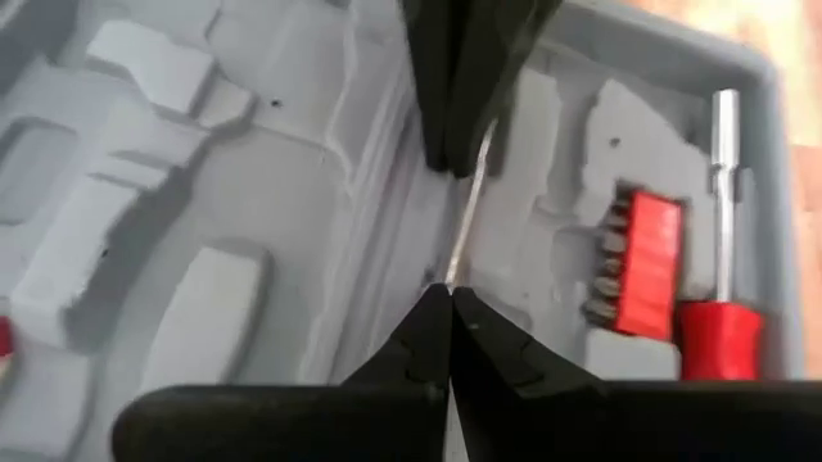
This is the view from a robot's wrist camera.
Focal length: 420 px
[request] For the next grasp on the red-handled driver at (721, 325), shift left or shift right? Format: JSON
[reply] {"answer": "right"}
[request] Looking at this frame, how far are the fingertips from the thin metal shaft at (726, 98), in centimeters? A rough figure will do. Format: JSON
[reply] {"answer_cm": 15}
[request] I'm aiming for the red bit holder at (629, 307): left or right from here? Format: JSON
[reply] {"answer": "right"}
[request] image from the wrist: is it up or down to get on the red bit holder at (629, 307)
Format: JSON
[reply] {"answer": "down"}
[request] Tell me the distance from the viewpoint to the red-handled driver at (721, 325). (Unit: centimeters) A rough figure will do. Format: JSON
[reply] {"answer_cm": 14}
